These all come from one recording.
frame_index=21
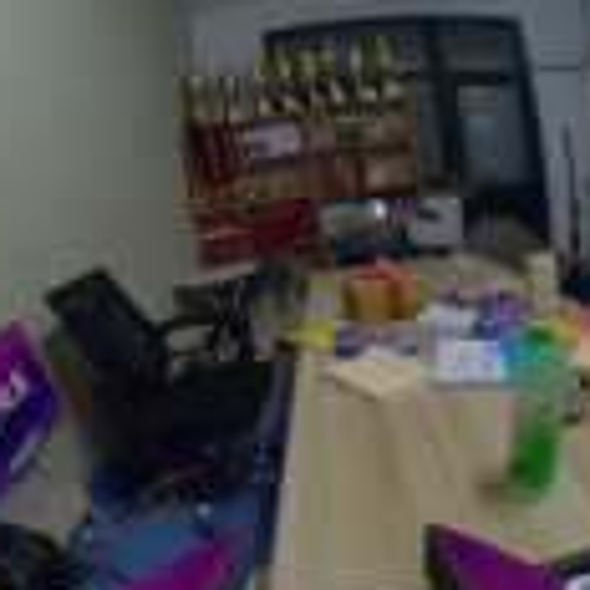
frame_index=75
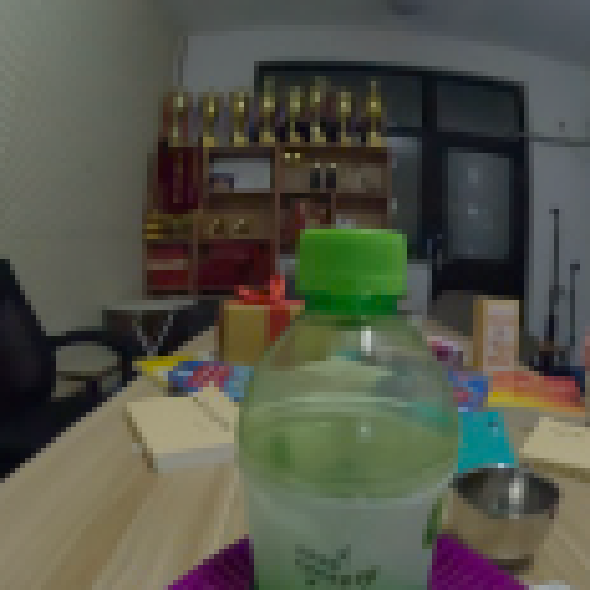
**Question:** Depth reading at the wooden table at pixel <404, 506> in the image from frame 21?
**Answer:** 47 cm.

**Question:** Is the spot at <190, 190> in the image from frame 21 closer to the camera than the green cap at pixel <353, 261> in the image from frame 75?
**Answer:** No.

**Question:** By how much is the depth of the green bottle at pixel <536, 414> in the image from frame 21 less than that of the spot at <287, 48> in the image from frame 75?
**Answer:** 290 cm.

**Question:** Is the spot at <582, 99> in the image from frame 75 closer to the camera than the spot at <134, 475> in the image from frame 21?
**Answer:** No.

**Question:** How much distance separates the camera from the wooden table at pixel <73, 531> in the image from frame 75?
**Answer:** 28 cm.

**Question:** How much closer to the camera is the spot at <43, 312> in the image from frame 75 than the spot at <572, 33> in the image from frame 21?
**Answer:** 104 cm.

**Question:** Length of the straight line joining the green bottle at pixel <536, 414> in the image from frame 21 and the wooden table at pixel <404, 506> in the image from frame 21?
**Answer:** 19 cm.

